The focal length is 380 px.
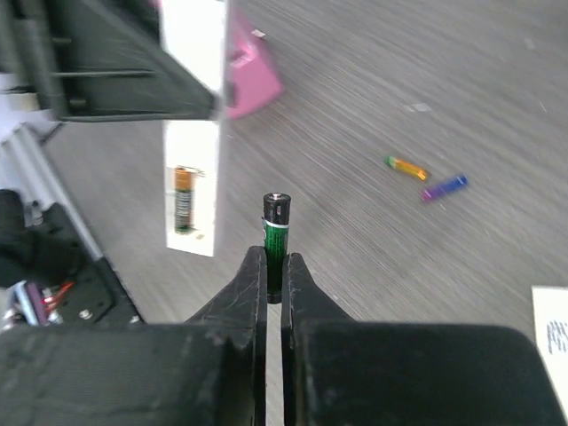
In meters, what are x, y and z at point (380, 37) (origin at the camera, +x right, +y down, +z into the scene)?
(0.113, -0.206, 0.449)

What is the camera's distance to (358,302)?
0.35 metres

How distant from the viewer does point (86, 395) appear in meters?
0.03

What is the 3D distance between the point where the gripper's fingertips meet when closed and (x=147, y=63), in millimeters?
123

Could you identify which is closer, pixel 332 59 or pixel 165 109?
pixel 165 109

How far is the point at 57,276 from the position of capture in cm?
45.4

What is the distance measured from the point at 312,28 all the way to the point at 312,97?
4.18 inches

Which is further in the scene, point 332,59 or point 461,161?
point 332,59

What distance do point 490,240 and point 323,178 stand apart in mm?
170

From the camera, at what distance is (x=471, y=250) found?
1.100ft

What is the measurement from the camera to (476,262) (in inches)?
13.02

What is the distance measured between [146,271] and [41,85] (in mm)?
294

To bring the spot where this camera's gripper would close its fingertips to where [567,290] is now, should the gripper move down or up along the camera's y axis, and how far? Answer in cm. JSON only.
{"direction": "down", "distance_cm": 4.4}

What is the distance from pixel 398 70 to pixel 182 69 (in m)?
0.30

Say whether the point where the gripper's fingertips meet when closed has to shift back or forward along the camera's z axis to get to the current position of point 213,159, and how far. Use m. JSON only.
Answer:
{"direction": "forward", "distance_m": 0.070}

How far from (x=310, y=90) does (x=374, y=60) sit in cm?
8.1

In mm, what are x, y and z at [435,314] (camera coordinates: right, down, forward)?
(130, 87, 328)

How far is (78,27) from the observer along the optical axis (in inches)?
7.51

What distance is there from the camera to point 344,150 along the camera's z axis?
16.31 inches

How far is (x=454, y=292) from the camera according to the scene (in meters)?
0.33

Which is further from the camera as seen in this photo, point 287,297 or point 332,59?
point 332,59

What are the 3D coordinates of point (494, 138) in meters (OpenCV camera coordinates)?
(0.200, -0.070, 0.362)

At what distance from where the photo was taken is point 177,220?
242mm

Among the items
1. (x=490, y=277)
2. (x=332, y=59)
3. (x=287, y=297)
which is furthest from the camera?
(x=332, y=59)

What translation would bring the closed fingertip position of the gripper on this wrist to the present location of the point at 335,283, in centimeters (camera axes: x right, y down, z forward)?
(5.2, 5.0, 21.9)

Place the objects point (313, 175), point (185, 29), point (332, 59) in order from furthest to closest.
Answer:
point (332, 59) → point (313, 175) → point (185, 29)

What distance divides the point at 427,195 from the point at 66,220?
0.46 m
